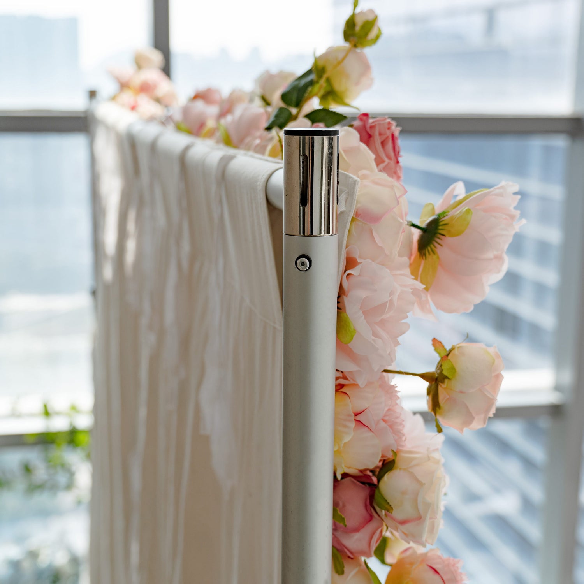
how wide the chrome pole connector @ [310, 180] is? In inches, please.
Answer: 1.2
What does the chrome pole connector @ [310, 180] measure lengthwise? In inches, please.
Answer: 2.3
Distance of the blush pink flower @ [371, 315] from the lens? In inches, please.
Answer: 24.5
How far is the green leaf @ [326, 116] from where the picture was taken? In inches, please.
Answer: 30.5
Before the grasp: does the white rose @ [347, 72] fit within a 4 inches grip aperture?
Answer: yes
